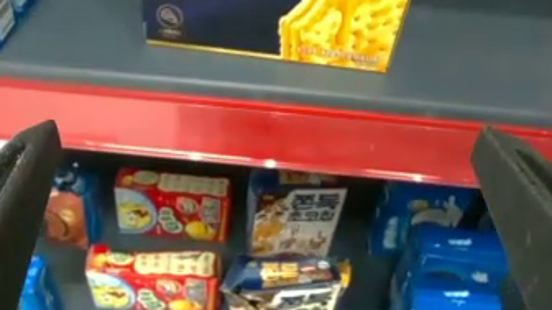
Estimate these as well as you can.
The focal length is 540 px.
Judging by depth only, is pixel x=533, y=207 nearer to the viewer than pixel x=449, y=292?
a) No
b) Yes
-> b
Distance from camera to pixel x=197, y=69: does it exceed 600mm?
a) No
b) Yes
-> a
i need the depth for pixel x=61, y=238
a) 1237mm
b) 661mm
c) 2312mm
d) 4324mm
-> b
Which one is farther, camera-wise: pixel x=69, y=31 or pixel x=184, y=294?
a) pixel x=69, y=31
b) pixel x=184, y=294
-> b
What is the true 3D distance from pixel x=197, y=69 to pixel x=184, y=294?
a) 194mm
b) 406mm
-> b
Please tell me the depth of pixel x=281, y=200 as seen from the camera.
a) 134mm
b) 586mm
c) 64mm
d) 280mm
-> b
